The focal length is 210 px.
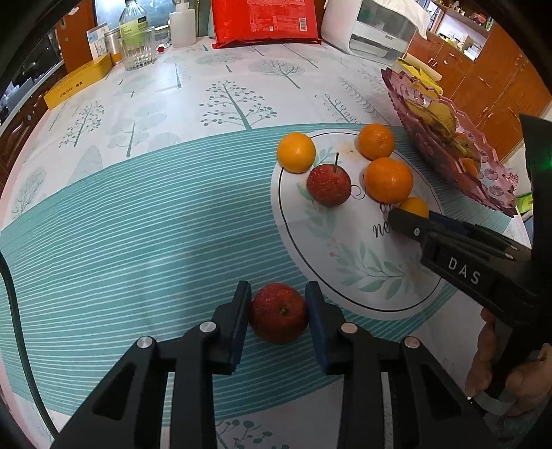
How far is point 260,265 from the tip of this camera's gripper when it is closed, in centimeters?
2.1

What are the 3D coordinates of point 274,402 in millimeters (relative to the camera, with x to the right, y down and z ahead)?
(0, 109, 106)

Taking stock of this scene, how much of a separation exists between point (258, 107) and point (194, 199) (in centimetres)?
14.3

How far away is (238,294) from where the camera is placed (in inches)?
3.99

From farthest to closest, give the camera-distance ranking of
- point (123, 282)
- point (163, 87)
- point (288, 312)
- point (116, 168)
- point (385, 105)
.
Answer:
point (385, 105)
point (163, 87)
point (116, 168)
point (123, 282)
point (288, 312)

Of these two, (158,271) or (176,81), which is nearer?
(158,271)

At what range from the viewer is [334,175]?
15.1 cm

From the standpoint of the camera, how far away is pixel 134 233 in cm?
13.8

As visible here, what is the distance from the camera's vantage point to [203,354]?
0.201ft

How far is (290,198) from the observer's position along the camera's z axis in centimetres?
16.9

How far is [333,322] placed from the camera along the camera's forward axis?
81mm

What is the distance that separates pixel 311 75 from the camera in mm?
282

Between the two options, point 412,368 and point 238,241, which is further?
point 238,241

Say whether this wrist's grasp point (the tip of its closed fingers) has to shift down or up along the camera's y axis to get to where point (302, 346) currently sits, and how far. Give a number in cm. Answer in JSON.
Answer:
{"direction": "down", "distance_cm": 3.8}

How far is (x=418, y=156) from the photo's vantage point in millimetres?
232

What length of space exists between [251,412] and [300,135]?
0.687 ft

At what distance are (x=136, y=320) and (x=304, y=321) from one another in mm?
112

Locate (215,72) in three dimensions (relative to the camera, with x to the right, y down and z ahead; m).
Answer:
(-0.095, -0.258, 0.255)

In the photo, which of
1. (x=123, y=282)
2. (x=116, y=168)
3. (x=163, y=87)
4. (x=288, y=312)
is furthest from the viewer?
(x=163, y=87)

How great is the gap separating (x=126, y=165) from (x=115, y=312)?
0.137 m

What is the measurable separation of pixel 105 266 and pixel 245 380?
132 millimetres

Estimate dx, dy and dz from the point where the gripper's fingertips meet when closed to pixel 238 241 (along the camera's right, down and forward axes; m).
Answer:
(-0.026, -0.030, 0.018)

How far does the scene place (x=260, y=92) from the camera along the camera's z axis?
9.23 inches

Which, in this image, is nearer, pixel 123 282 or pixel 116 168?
pixel 123 282

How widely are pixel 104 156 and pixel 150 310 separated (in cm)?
17.7

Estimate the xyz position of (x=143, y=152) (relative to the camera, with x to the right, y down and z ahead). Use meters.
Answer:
(-0.132, -0.082, 0.172)

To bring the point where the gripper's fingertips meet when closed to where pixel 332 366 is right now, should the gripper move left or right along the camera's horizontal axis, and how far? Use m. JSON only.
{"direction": "right", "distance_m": 0.020}
